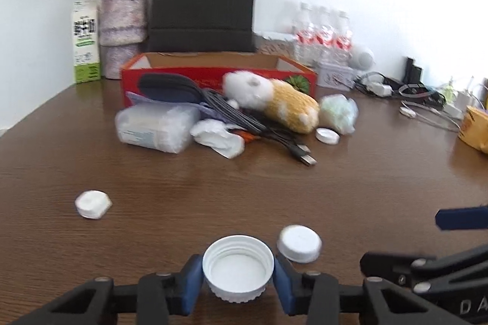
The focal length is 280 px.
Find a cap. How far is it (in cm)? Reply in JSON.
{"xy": [299, 243], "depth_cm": 19.6}
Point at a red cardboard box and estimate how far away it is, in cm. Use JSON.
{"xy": [207, 69], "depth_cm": 38.9}
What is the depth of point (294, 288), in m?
0.103
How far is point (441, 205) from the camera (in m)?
0.265
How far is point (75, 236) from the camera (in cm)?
19.5
